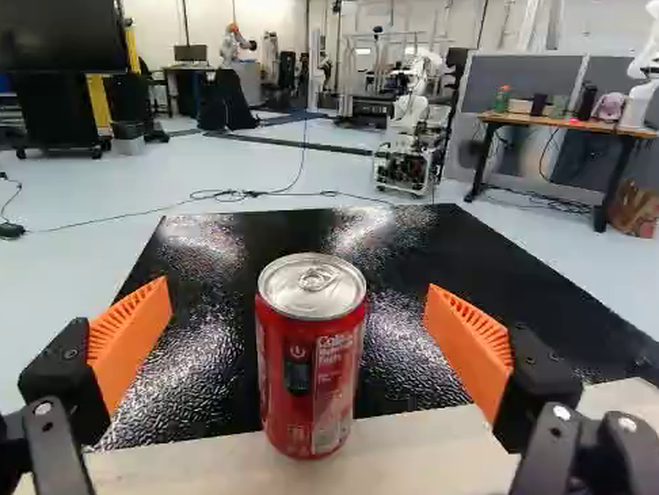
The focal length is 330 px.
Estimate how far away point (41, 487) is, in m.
0.081
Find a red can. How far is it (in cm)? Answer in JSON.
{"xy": [309, 303], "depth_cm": 14.7}
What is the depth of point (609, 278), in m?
1.795
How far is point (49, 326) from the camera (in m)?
1.326
